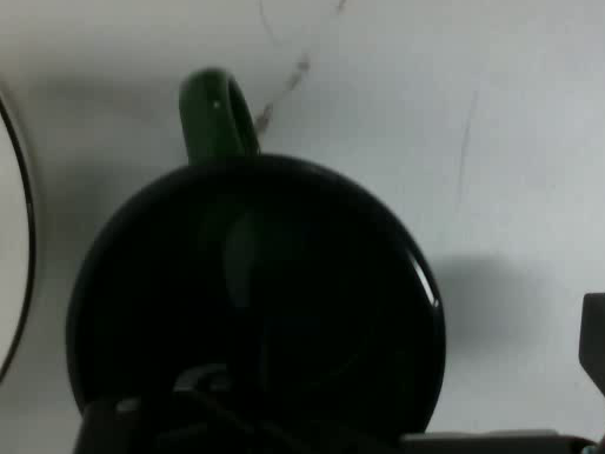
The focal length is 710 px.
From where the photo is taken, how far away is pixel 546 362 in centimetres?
24.5

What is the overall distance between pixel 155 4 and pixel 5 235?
0.092 meters

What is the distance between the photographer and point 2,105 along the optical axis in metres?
0.235

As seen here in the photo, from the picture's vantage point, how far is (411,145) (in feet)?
0.782

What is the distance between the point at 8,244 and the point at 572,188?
0.622ft

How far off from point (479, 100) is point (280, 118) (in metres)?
0.066

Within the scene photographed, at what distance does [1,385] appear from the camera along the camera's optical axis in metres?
0.250

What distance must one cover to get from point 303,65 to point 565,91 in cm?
8.6

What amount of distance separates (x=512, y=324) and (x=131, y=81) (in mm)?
153

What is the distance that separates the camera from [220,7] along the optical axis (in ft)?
0.771

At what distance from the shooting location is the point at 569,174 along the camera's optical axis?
0.780ft

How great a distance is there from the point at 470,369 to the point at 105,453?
16.1 cm

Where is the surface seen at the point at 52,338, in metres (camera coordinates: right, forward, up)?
(-0.087, 0.250, -0.039)

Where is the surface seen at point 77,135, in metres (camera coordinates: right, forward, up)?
(-0.076, 0.242, 0.031)

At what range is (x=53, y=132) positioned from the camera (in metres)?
0.242

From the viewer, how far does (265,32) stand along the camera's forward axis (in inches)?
9.28

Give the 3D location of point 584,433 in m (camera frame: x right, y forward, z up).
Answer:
(0.097, 0.247, -0.072)

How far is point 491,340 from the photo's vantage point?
0.803ft
